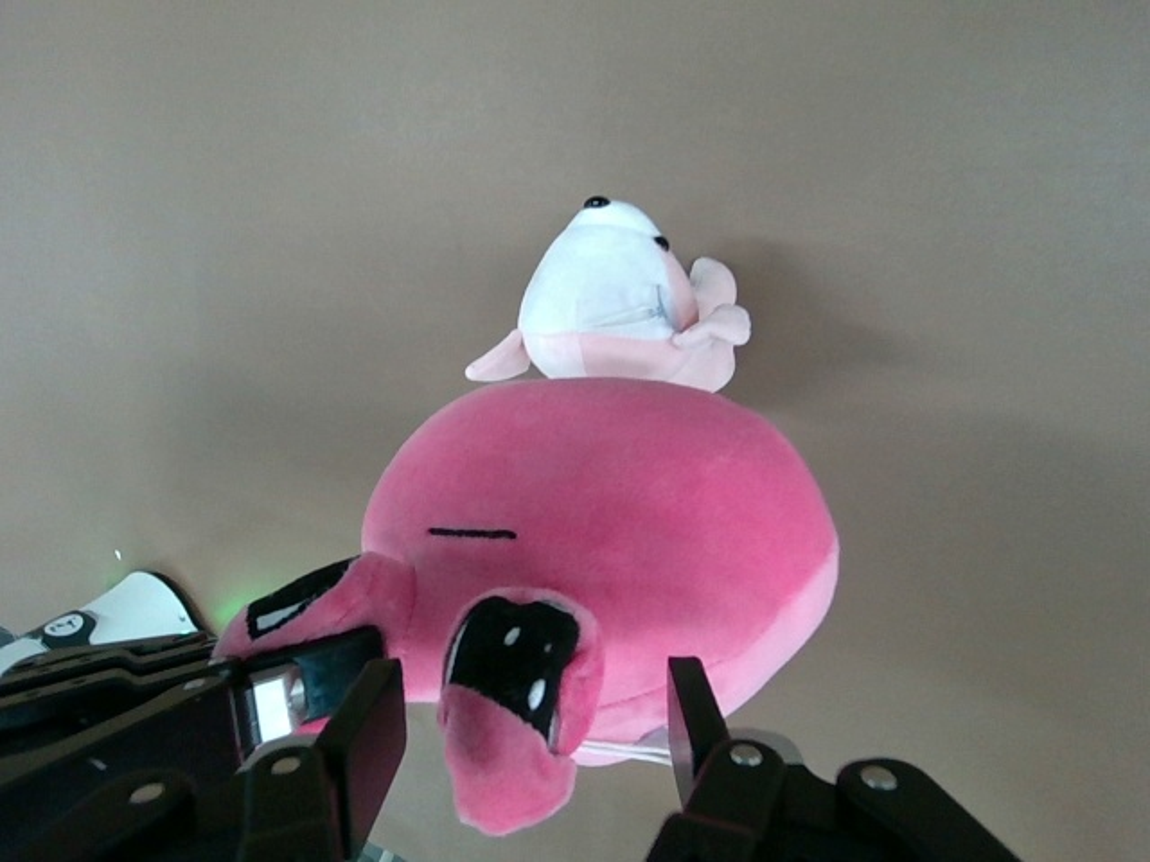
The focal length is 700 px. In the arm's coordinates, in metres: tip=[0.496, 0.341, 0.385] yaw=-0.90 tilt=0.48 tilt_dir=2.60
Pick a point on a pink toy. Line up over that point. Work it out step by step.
Pink toy: pixel (568, 534)
Going straight down, the gripper lands at: (533, 686)
Error right in the picture ≈ -0.010 m (measured in the arm's xy plane; from this camera angle, the point appears right of the landing spot)
Error up in the picture ≈ 0.022 m
Picture right, in the arm's axes = (cos(yaw), sin(yaw)) = (cos(-0.90), sin(-0.90)) = (0.622, -0.783)
Picture up, in the arm's axes = (-sin(yaw), cos(yaw)) = (0.783, 0.622)
Move = error right × picture right + error up × picture up = -0.010 × (0.622, -0.783) + 0.022 × (0.783, 0.622) = (0.011, 0.022) m
Goal = tip + move = (0.496, 0.341) + (0.011, 0.022) = (0.507, 0.363) m
Distance to move = √(0.011² + 0.022²) = 0.025 m
Lined up before the move (within 0.02 m)? 0.025 ≥ 0.02, so no
